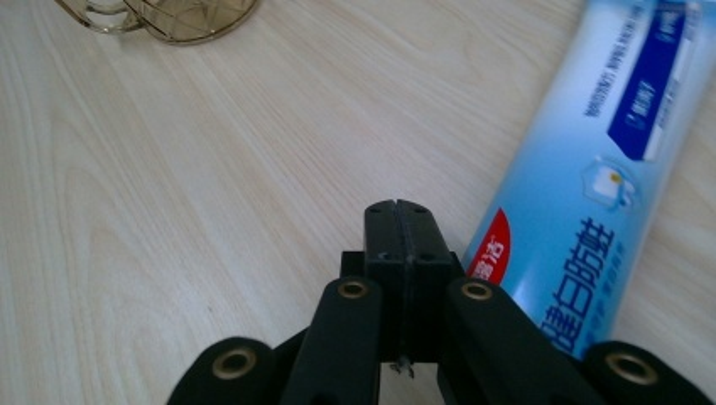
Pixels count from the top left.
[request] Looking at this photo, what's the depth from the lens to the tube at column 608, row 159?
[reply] Roughly 11.0 centimeters
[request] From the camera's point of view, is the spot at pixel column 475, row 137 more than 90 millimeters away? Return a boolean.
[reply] True
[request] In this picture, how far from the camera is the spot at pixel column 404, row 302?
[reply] Roughly 7.6 centimeters
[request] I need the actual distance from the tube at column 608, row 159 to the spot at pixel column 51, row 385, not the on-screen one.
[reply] Roughly 19.4 centimeters
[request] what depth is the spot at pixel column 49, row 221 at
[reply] Roughly 15.7 centimeters
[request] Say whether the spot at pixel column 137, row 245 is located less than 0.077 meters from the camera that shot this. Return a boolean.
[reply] False
